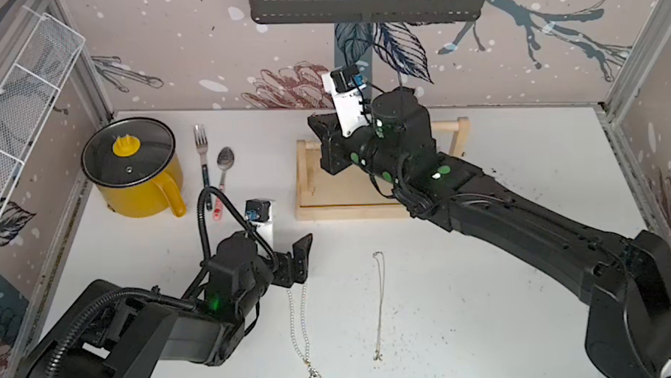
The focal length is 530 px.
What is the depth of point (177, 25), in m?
1.099
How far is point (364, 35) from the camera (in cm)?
113.3
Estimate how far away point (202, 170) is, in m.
1.119
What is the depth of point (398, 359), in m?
0.870
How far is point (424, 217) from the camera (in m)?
0.641
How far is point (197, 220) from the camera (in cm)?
69.9
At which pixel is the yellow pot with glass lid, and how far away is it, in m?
(137, 166), 0.976 m
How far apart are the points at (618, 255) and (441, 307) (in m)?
0.459
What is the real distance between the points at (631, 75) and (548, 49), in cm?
19.9
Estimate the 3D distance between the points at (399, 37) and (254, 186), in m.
0.439
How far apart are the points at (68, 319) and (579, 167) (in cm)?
100.1
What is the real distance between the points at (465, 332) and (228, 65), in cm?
73.2
